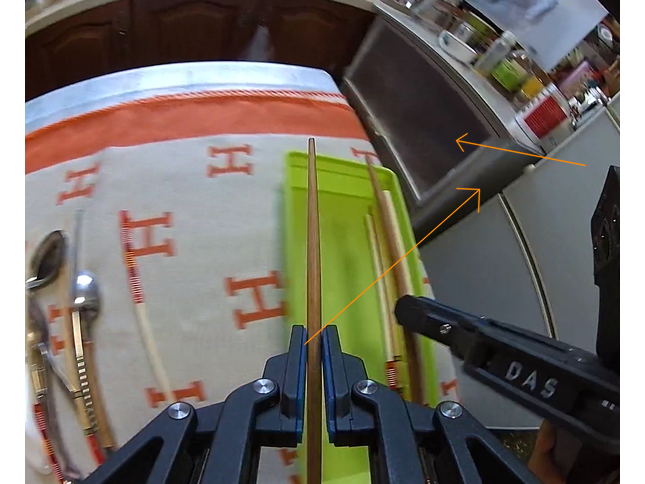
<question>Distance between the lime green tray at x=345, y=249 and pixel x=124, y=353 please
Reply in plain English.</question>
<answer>22.0 cm or so.</answer>
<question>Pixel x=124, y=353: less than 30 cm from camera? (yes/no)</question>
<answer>yes</answer>
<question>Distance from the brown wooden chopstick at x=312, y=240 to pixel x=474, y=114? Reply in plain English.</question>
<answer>approx 55.6 cm</answer>
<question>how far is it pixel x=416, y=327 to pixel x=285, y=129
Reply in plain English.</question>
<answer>~27.6 cm</answer>
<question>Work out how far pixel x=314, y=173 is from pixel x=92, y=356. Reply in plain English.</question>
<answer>About 21.9 cm apart.</answer>
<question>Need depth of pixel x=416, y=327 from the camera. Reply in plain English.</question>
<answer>Looks like 13.5 cm.</answer>
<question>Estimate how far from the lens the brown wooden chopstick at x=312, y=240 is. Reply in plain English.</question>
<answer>Roughly 15.2 cm from the viewpoint.</answer>
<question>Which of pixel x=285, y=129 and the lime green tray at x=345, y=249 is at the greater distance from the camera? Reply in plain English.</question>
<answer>The farther one is pixel x=285, y=129.</answer>
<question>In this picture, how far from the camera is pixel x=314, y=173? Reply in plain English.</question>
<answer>Close to 16.9 cm.</answer>
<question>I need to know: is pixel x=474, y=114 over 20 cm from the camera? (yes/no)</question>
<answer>yes</answer>
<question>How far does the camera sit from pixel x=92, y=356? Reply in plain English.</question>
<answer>14.1 cm from the camera.</answer>
